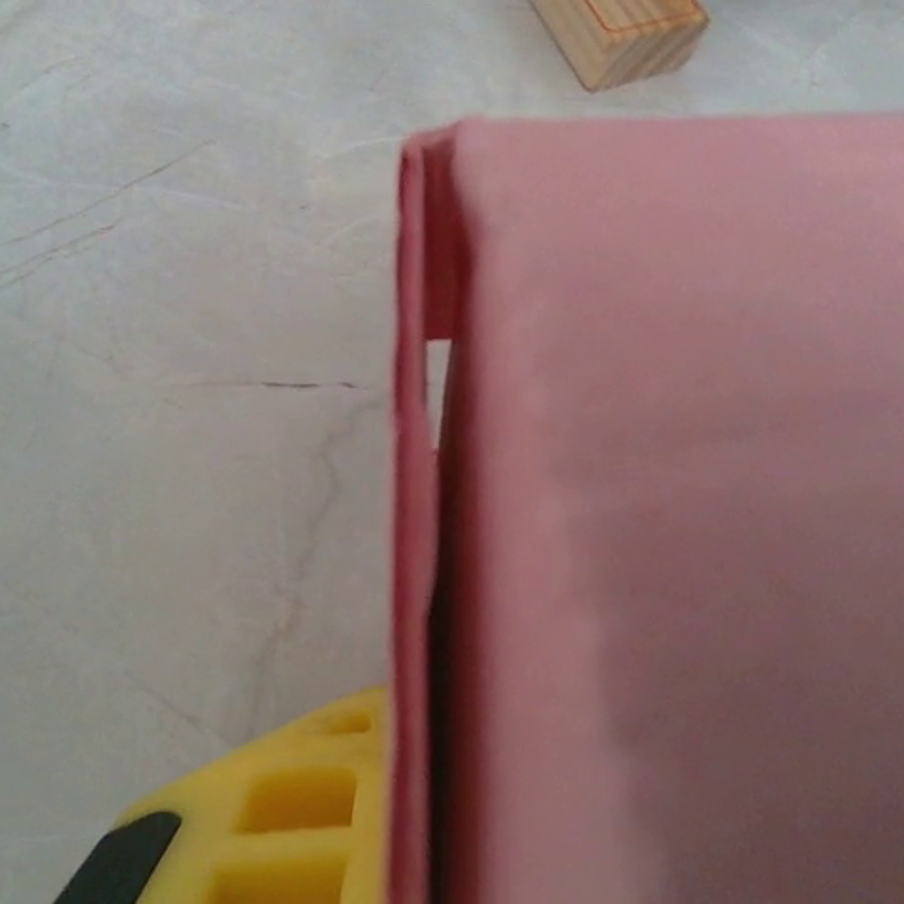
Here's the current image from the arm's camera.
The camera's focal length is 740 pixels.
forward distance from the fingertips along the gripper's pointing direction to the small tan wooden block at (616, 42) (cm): 12.4
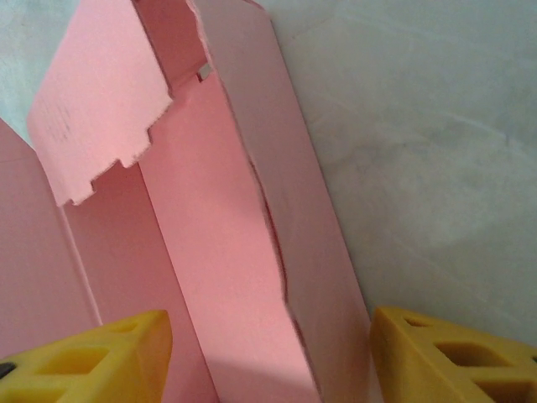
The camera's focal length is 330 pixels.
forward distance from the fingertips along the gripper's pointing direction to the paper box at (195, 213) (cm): 5.8
